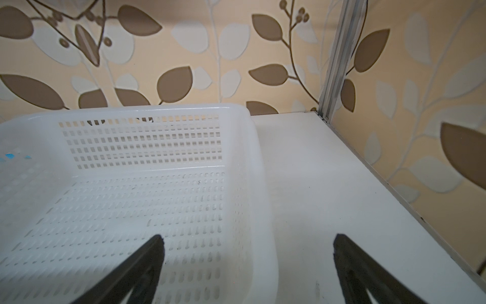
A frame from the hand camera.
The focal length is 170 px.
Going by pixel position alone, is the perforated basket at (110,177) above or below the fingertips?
above
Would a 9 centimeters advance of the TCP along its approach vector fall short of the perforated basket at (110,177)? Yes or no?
yes
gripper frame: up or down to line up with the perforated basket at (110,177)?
down
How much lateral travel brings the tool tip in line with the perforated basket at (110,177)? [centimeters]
23.8 left
